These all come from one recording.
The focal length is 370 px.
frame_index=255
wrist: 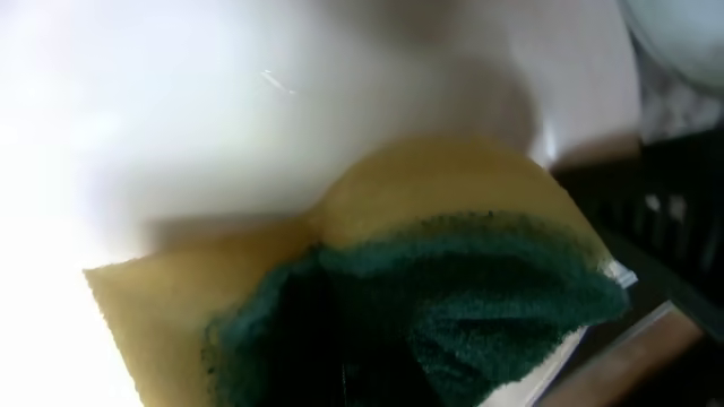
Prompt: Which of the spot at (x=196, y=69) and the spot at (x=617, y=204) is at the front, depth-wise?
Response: In the depth comparison of the spot at (x=196, y=69) and the spot at (x=617, y=204), the closer one is the spot at (x=196, y=69).

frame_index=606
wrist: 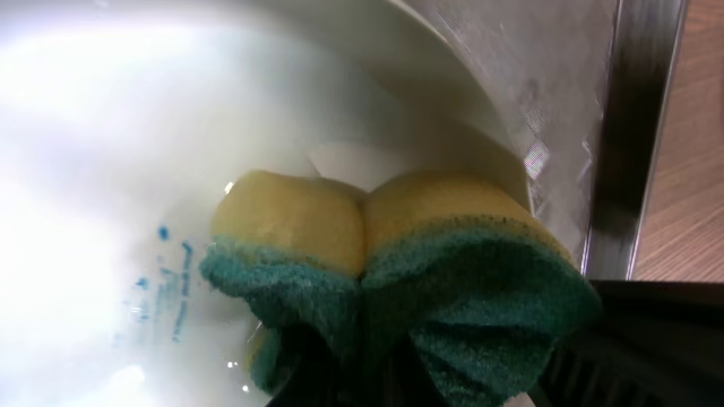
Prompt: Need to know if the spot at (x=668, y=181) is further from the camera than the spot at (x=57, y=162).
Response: Yes

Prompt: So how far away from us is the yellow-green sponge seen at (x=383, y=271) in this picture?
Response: Looking through the camera, the yellow-green sponge seen at (x=383, y=271) is about 8 centimeters away.

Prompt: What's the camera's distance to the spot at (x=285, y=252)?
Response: The distance from the camera to the spot at (x=285, y=252) is 8 centimeters.

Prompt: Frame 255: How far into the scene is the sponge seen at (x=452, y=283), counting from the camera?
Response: Seen from the camera, the sponge seen at (x=452, y=283) lies at a depth of 9 centimeters.

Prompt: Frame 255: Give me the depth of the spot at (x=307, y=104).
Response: The spot at (x=307, y=104) appears at a camera distance of 8 centimeters.

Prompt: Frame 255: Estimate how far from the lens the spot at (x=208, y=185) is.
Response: The camera sees the spot at (x=208, y=185) at a depth of 7 centimeters.

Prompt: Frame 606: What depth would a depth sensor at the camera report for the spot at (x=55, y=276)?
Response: The depth at the spot at (x=55, y=276) is 8 centimeters.

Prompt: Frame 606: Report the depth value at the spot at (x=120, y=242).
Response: Looking through the camera, the spot at (x=120, y=242) is about 8 centimeters away.

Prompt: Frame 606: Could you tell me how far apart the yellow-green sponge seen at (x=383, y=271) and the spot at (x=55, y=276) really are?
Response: Straight-line distance, the yellow-green sponge seen at (x=383, y=271) to the spot at (x=55, y=276): 7 centimeters.

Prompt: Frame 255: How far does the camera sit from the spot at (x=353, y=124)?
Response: The depth of the spot at (x=353, y=124) is 8 centimeters.

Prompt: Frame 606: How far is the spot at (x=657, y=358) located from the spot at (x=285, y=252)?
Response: Measured point to point, the spot at (x=657, y=358) and the spot at (x=285, y=252) are 8 centimeters apart.

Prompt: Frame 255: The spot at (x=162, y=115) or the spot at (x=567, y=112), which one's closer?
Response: Comparing the spot at (x=567, y=112) and the spot at (x=162, y=115), the smaller distance from the camera belongs to the spot at (x=162, y=115).

